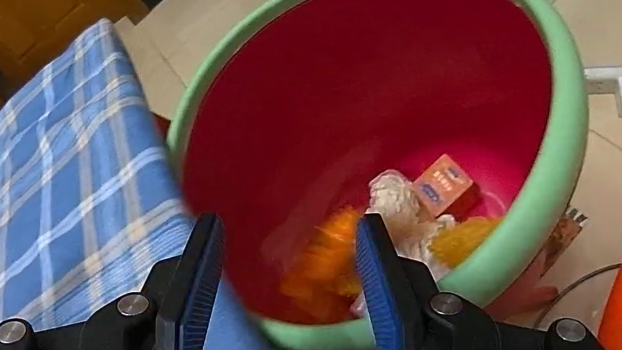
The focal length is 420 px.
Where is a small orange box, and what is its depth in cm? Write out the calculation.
Position in the image: (446, 189)
Endpoints: (427, 210), (467, 174)
Size in pixels = √((467 − 427)² + (210 − 174)²) = 54 px
Physical size ≈ 4.9 cm
Distance from the camera = focal length × physical size / size in pixels = 420 × 4.9 / 54 = 38.1 cm
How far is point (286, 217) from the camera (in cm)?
35.5
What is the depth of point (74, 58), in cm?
39.6
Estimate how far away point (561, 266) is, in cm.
52.3
